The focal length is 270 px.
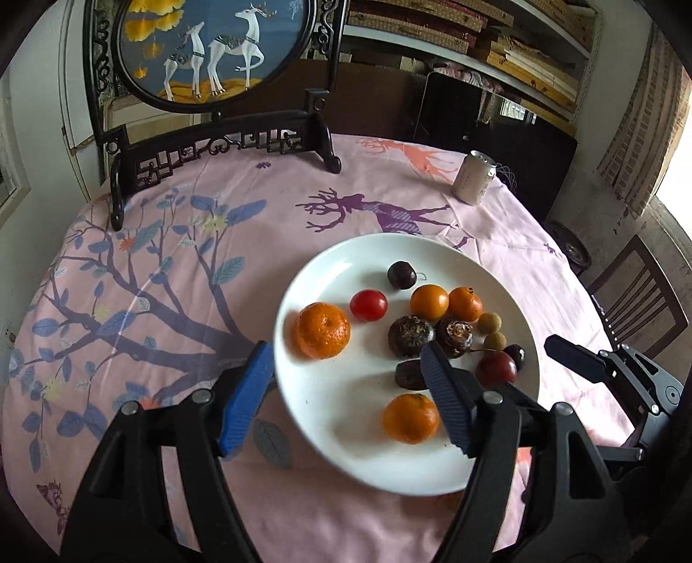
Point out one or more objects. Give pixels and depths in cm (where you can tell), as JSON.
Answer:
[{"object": "red tomato", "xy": [368, 305], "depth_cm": 23.0}, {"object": "chair", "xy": [640, 299]}, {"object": "white plate", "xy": [329, 416], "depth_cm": 18.0}, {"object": "drink can", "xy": [474, 177], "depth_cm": 40.5}, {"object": "pink printed cloth", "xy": [173, 282], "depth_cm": 24.5}]

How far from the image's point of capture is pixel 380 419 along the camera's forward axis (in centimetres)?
18.8

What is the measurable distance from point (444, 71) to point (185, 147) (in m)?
1.137

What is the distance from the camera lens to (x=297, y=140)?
44.4 cm

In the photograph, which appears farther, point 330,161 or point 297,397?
point 330,161

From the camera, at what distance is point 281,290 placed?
25.7 cm

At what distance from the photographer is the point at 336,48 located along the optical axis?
12.54 inches

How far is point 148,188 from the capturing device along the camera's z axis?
339mm

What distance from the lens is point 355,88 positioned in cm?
89.0

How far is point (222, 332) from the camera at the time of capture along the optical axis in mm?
220

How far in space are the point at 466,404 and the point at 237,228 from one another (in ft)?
0.999

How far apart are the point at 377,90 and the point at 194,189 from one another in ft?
2.978

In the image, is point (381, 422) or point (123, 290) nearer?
point (381, 422)

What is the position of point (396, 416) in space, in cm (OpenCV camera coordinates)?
(3.5, 9.7, 16.2)

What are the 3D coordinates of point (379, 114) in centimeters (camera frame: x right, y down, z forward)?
(14.0, -67.3, 96.9)

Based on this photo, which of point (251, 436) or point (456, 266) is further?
point (456, 266)

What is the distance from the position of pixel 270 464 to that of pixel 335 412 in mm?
67

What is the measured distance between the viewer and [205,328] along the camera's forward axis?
219mm
